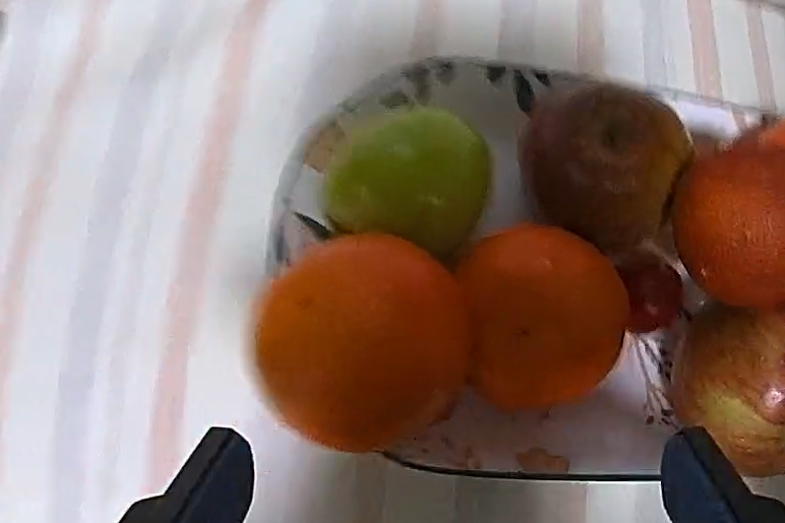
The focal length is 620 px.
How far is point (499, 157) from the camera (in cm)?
25.1
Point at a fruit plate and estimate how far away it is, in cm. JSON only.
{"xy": [610, 435], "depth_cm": 22.6}
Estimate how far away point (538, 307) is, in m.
0.189
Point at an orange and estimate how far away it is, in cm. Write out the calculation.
Pixel: (361, 329)
Edges: (266, 389), (459, 292)
Apparent span = √((459 - 266)² + (389 - 292)²) = 216 px
Real span ≈ 6.1 cm
Distance = focal length × real span / apparent span = 620 × 6.1 / 216 = 17.5 cm
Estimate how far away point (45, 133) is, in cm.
24.1
